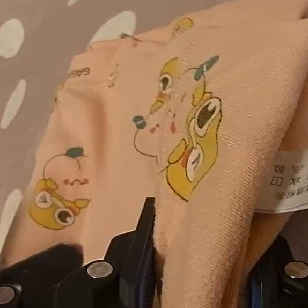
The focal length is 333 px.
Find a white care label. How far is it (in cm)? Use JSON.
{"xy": [295, 180], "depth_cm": 8.8}
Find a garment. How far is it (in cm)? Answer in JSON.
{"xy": [205, 131], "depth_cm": 9.9}
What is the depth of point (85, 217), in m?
0.16
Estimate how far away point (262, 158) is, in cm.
8.2
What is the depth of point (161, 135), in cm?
12.9
